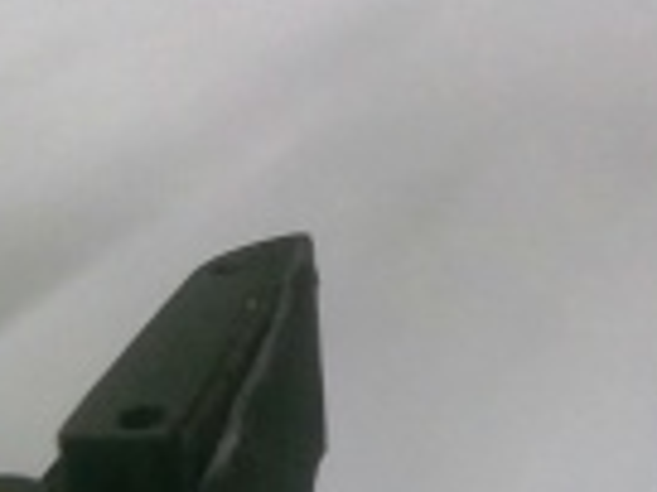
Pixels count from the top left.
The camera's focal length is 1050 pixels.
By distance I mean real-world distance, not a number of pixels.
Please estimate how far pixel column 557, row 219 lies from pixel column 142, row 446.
22.8 centimetres

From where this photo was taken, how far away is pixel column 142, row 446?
6.9 centimetres

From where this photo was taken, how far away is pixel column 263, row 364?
8.3 centimetres

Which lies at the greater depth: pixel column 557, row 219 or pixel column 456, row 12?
pixel column 456, row 12

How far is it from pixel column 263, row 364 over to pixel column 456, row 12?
31.2 centimetres

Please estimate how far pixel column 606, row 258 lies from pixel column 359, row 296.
6.7 centimetres

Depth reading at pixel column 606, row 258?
27.0 centimetres

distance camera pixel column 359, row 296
25.7 centimetres

